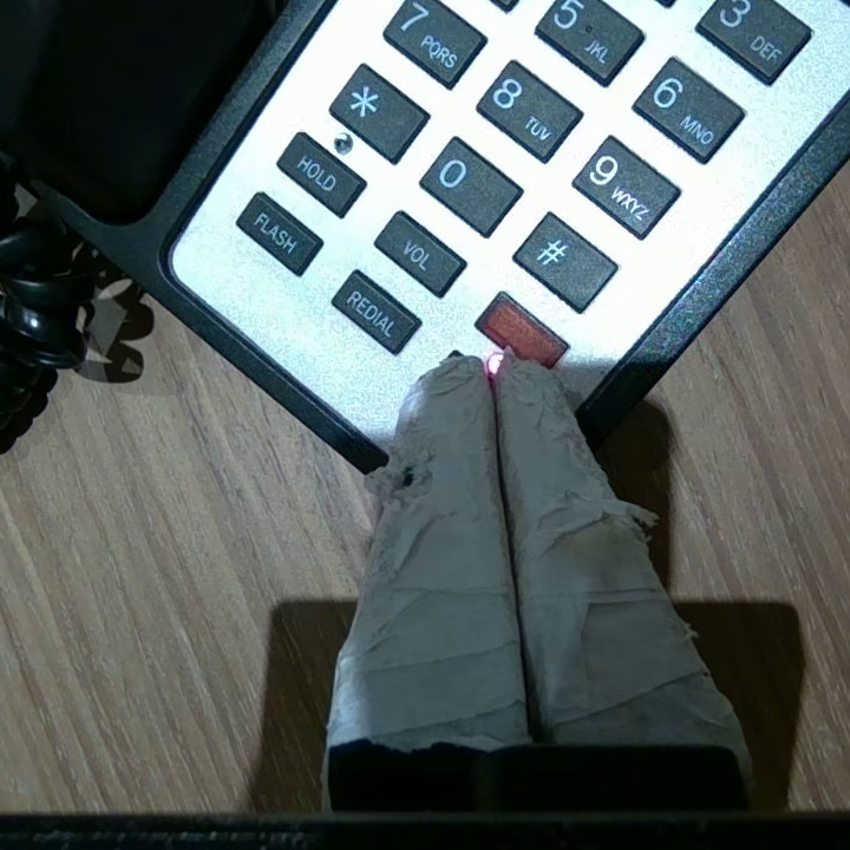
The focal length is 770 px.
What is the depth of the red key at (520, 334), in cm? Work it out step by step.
Physical span ≈ 1.5 cm
Edges: (487, 308), (555, 363)
Span in the image = √((555 − 487)² + (363 − 308)²) = 87 px
Depth = focal length × physical span / span in the image = 770 × 1.5 / 87 = 13.3 cm
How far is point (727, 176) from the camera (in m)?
0.12
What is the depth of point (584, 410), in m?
0.13
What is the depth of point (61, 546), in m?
0.17
